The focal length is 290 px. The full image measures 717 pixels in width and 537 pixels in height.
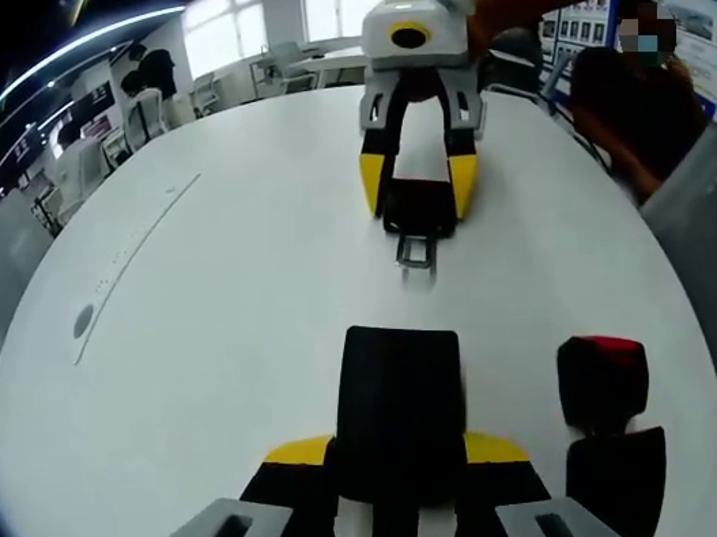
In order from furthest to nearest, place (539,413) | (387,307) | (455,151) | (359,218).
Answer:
(359,218)
(455,151)
(387,307)
(539,413)

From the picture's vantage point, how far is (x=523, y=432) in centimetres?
10.4

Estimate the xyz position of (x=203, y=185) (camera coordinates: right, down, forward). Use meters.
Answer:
(-0.202, -0.111, 0.324)

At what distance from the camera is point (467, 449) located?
7.9 cm

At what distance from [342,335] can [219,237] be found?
157 millimetres

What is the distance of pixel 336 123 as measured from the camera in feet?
1.309

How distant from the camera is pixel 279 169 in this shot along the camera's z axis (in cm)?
31.0

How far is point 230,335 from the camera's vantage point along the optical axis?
16.6cm

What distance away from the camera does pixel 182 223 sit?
269 mm

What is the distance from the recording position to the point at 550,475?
8.6cm

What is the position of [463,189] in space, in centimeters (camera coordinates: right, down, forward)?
(7.3, -5.8, 19.1)

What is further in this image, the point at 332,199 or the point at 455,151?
the point at 332,199

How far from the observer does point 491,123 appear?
0.369 metres

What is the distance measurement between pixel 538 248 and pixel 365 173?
0.466ft

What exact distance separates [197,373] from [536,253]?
0.243 metres

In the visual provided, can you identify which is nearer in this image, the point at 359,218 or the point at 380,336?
the point at 380,336

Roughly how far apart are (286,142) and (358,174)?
0.164 metres

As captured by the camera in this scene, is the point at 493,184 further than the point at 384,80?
Yes

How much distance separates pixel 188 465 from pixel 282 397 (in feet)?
0.240

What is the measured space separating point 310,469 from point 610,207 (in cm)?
34.1

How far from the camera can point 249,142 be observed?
40.4 centimetres

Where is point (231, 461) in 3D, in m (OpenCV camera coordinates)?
(-0.069, 0.095, 0.113)

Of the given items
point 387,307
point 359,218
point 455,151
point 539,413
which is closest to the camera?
point 539,413
